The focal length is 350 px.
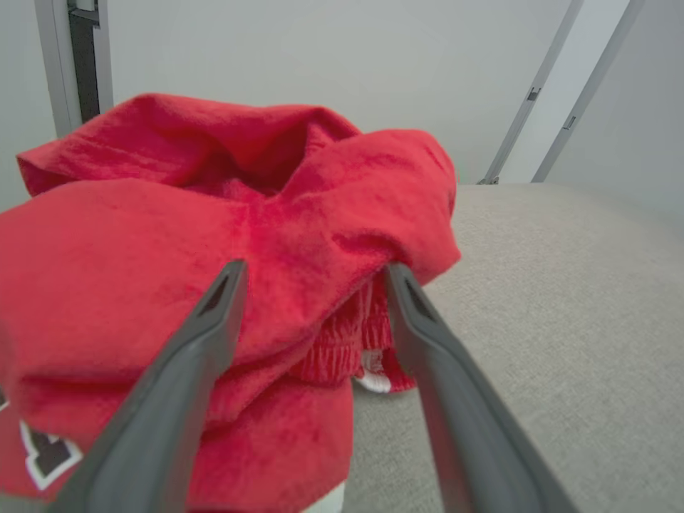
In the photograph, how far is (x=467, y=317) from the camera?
0.26 meters

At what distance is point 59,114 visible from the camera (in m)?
0.43

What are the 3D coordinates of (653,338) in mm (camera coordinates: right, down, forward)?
(263, 69, 303)

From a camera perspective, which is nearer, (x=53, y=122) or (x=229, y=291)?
(x=229, y=291)

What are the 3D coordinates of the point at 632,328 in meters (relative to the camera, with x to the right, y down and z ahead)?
(0.247, 0.062, 0.307)

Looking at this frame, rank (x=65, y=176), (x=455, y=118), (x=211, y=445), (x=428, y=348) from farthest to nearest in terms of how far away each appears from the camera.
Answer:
(x=455, y=118)
(x=65, y=176)
(x=211, y=445)
(x=428, y=348)

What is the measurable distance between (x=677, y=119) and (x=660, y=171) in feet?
0.34

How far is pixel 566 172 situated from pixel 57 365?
1.06 meters

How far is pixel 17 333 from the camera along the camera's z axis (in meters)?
0.08

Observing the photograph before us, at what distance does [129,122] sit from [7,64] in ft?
1.42

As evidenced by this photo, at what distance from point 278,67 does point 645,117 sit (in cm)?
76.5

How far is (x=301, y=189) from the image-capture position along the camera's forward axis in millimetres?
125

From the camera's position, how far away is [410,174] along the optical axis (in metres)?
0.11

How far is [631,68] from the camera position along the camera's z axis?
751 mm

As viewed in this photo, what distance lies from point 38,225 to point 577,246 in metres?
0.49

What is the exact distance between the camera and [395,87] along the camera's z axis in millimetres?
717

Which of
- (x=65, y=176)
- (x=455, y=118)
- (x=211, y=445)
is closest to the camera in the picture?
(x=211, y=445)

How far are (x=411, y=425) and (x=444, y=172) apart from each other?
0.13 m

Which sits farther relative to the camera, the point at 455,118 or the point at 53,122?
the point at 455,118

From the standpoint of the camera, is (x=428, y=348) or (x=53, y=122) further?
(x=53, y=122)

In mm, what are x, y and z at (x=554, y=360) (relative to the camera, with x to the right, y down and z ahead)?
(145, 72, 247)

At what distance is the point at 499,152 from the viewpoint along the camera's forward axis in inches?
42.18

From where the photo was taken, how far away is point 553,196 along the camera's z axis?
56.7cm
